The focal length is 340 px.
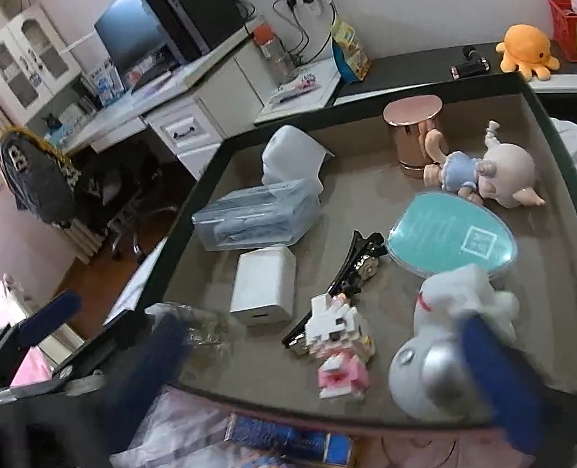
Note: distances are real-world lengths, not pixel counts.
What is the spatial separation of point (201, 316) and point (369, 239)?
0.13 meters

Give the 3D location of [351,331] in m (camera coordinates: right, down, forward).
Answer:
(0.029, 0.046, 0.152)

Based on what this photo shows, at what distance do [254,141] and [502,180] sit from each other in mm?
225

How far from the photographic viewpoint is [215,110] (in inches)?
40.82

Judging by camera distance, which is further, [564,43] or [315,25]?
[315,25]

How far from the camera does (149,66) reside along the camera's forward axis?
4.994ft

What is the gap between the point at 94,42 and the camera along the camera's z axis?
5.252ft

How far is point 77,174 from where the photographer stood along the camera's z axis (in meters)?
1.46

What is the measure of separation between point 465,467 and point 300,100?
3.723 feet

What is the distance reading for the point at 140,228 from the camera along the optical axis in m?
2.06

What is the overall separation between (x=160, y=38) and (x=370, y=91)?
97.3 cm

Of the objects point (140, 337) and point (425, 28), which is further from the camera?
point (425, 28)

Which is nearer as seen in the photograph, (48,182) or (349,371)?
(349,371)

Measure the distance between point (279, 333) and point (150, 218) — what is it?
207.3 cm

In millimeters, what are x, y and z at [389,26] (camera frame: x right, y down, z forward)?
(358, -766, 1027)

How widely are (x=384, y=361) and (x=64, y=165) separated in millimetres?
1889

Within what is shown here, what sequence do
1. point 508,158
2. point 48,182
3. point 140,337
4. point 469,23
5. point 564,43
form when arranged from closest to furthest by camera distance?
point 140,337, point 508,158, point 564,43, point 469,23, point 48,182

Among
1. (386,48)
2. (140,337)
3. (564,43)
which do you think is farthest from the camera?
(386,48)

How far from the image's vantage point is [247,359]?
8.47 inches

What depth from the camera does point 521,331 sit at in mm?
139

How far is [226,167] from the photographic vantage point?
32.3 centimetres

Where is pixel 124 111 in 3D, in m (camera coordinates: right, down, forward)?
(-0.680, -0.486, 1.190)

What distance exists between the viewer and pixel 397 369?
0.13 m
